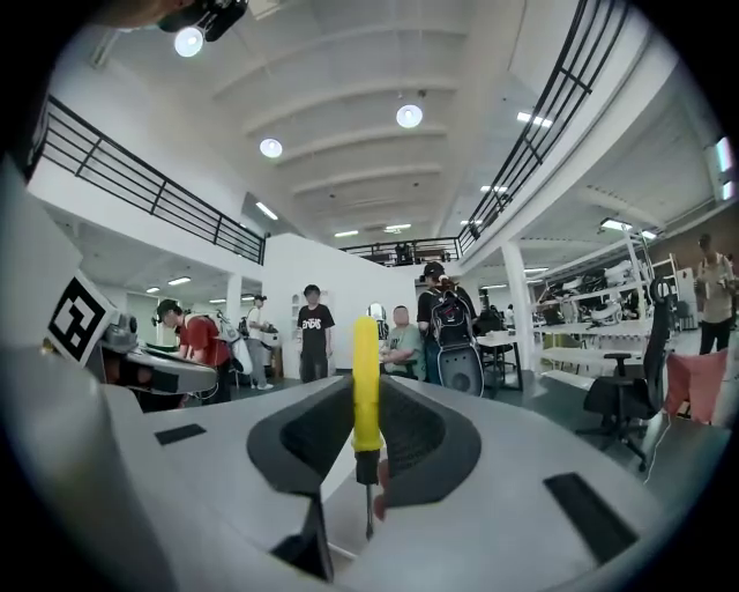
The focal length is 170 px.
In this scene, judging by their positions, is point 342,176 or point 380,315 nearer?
point 380,315

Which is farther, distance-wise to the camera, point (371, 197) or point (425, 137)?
point (371, 197)

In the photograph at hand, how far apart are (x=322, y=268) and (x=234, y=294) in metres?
2.164

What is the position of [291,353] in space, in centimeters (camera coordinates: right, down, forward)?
(-157.9, 123.0, 327.6)

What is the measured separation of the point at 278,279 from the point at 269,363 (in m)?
2.042

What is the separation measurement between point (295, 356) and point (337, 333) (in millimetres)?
1004

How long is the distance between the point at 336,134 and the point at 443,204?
13.124 feet

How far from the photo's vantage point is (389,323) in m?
3.565

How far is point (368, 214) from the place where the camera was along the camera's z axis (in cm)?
690.7

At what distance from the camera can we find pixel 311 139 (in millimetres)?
3734

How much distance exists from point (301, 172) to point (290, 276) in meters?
3.571

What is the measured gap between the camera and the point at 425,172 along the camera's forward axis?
193.01 inches

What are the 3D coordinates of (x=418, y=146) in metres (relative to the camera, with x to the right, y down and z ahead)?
(1.431, -4.254, 4.099)

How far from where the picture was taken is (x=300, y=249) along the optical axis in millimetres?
4132

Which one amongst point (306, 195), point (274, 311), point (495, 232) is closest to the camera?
point (495, 232)

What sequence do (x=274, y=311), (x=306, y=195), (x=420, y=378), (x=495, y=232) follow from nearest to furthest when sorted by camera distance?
(x=420, y=378)
(x=495, y=232)
(x=274, y=311)
(x=306, y=195)

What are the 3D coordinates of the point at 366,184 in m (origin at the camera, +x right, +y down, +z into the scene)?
(-0.090, -3.678, 5.378)

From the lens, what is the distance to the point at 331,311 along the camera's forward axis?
3.764 metres

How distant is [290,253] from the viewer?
417.0 cm

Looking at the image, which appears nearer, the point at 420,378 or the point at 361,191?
the point at 420,378

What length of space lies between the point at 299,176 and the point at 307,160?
716mm

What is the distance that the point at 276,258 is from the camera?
423.7 cm

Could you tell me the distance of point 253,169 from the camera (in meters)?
3.753
